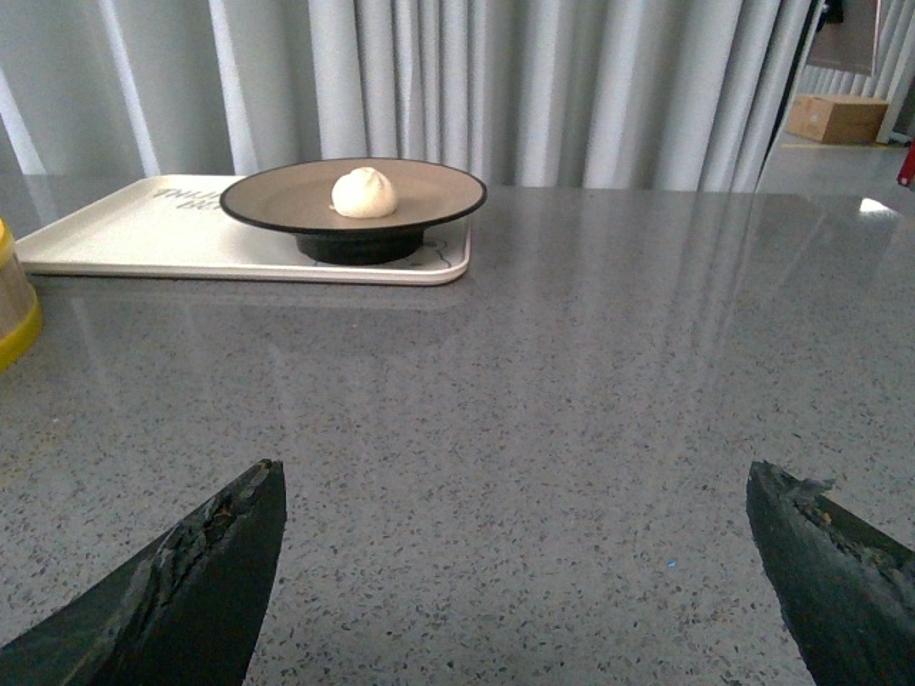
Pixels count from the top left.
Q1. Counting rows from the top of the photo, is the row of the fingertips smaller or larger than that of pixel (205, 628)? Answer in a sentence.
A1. The row number is smaller for the fingertips.

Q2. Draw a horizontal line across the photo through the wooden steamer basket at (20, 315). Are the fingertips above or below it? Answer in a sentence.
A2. In the photo, the fingertips are below the wooden steamer basket at (20, 315).

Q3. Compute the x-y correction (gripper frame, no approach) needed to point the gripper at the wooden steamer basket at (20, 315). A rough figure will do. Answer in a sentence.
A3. The sideways and vertical offset from the gripper's axis to the wooden steamer basket at (20, 315) is 0.28 m to the left and 0.09 m down.

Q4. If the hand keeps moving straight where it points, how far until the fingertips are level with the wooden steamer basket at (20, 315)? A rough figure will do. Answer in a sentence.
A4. Only counting the approach direction, the wooden steamer basket is forward of the fingertip plane by 0.24 m.

